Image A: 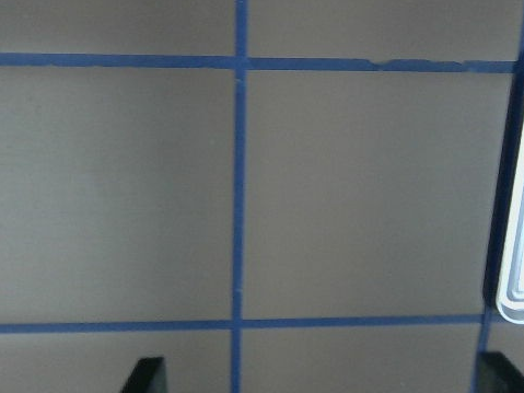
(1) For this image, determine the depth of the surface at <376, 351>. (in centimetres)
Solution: about 49.6 cm
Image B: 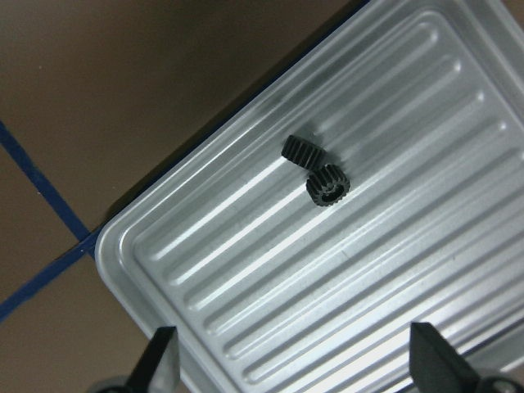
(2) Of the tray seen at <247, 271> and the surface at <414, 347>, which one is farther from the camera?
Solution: the tray seen at <247, 271>
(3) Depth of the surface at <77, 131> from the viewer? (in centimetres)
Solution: about 23.4 cm
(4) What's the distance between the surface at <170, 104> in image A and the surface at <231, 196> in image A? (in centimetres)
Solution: about 9.4 cm
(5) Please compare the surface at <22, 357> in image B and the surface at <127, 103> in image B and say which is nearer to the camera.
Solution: the surface at <127, 103> in image B
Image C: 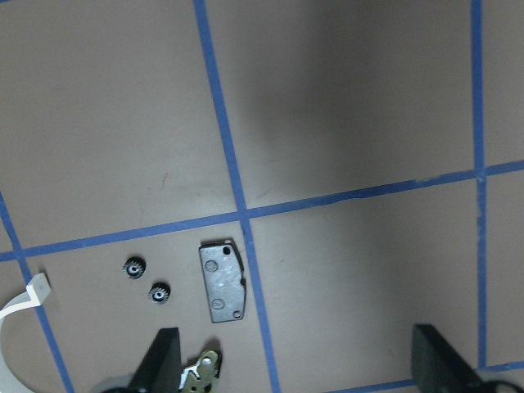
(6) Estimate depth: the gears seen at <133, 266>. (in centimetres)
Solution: about 39.8 cm
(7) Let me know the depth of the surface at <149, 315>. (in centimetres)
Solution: about 42.2 cm
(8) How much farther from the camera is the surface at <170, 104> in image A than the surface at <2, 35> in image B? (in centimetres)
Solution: 19.2 cm
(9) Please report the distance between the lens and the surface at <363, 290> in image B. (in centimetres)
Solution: about 22.2 cm
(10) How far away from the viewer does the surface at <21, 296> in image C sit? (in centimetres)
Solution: about 40.8 cm
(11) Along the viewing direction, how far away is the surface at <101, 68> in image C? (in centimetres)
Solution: about 35.1 cm
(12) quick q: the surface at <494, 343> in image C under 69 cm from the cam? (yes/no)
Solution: yes
